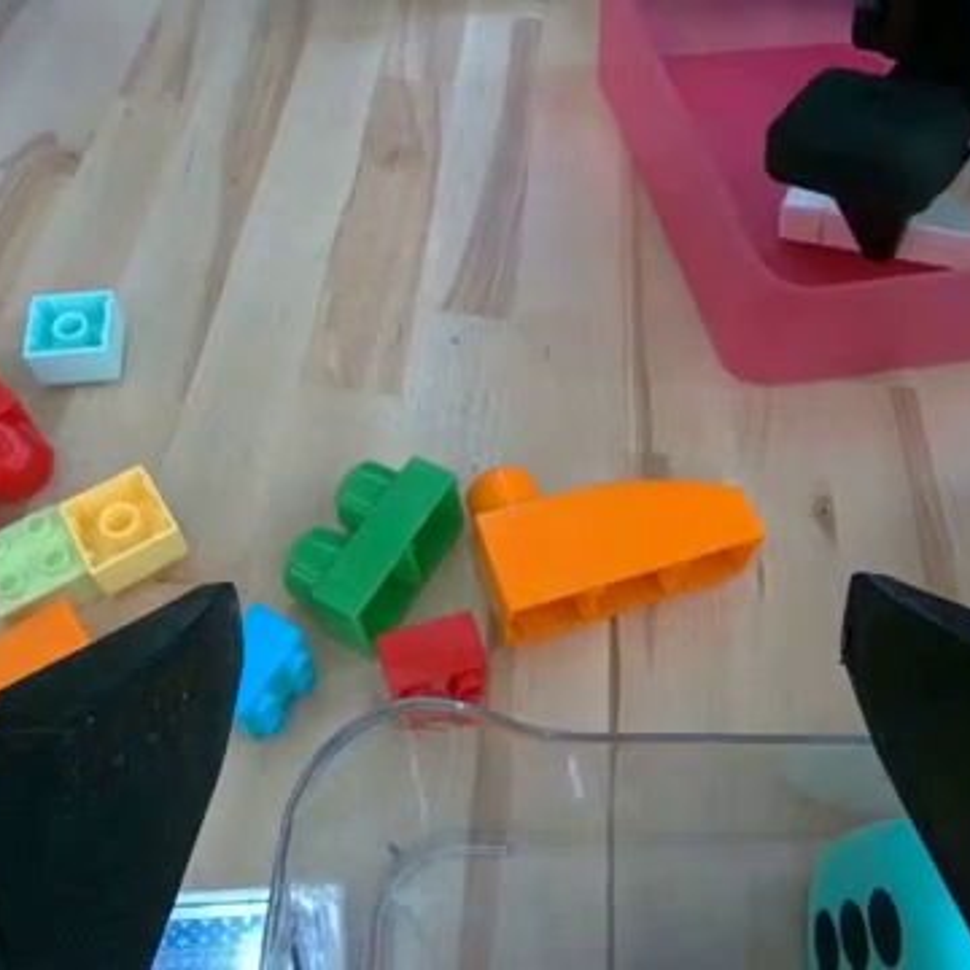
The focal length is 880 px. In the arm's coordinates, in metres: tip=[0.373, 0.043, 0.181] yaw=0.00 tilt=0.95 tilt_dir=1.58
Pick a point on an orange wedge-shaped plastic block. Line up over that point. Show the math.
Orange wedge-shaped plastic block: pixel (596, 551)
Going straight down, the gripper lands at: (524, 892)
Offset right in the picture: about 0.025 m
Offset up in the picture: about 0.101 m
Picture right, in the arm's axes = (cos(yaw), sin(yaw)) = (cos(0.00), sin(0.00)) = (1.000, 0.000)
Picture up, in the arm's axes = (-sin(yaw), cos(yaw)) = (0.000, 1.000)
Move = offset right * picture right + offset up * picture up = 0.025 * (1.000, 0.000) + 0.101 * (0.000, 1.000) = (0.025, 0.101) m
Goal = tip + move = (0.373, 0.043) + (0.025, 0.101) = (0.398, 0.144) m
Length of the move = sqrt(0.025^2 + 0.101^2) = 0.104 m
Lined up to begin with (within 0.02 m)? 0.104 >= 0.02, so no
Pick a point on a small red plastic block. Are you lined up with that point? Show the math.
Small red plastic block: pixel (435, 658)
Going straight down, the gripper lands at: (524, 892)
Offset right in the picture: about -0.027 m
Offset up in the picture: about 0.062 m
Picture right, in the arm's axes = (cos(yaw), sin(yaw)) = (cos(0.00), sin(0.00)) = (1.000, 0.000)
Picture up, in the arm's axes = (-sin(yaw), cos(yaw)) = (0.000, 1.000)
Move = offset right * picture right + offset up * picture up = -0.027 * (1.000, 0.000) + 0.062 * (0.000, 1.000) = (-0.027, 0.062) m
Goal = tip + move = (0.373, 0.043) + (-0.027, 0.062) = (0.346, 0.105) m
Length of the move = sqrt((-0.027)^2 + 0.062^2) = 0.068 m
Lined up (within 0.02 m)? 0.068 >= 0.02, so no
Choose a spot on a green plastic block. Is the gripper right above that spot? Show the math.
Green plastic block: pixel (362, 569)
Going straight down, the gripper lands at: (524, 892)
Offset right in the picture: about -0.052 m
Offset up in the picture: about 0.091 m
Picture right, in the arm's axes = (cos(yaw), sin(yaw)) = (cos(0.00), sin(0.00)) = (1.000, 0.000)
Picture up, in the arm's axes = (-sin(yaw), cos(yaw)) = (0.000, 1.000)
Move = offset right * picture right + offset up * picture up = -0.052 * (1.000, 0.000) + 0.091 * (0.000, 1.000) = (-0.052, 0.091) m
Goal = tip + move = (0.373, 0.043) + (-0.052, 0.091) = (0.321, 0.134) m
Length of the move = sqrt((-0.052)^2 + 0.091^2) = 0.105 m
Lined up (within 0.02 m)? 0.105 >= 0.02, so no
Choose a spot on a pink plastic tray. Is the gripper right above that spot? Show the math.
Pink plastic tray: pixel (817, 313)
Going straight down, the gripper lands at: (524, 892)
Offset right in the picture: about 0.112 m
Offset up in the picture: about 0.191 m
Picture right, in the arm's axes = (cos(yaw), sin(yaw)) = (cos(0.00), sin(0.00)) = (1.000, 0.000)
Picture up, in the arm's axes = (-sin(yaw), cos(yaw)) = (0.000, 1.000)
Move = offset right * picture right + offset up * picture up = 0.112 * (1.000, 0.000) + 0.191 * (0.000, 1.000) = (0.112, 0.191) m
Goal = tip + move = (0.373, 0.043) + (0.112, 0.191) = (0.485, 0.234) m
Length of the move = sqrt(0.112^2 + 0.191^2) = 0.221 m
Lined up (within 0.02 m)? 0.221 >= 0.02, so no
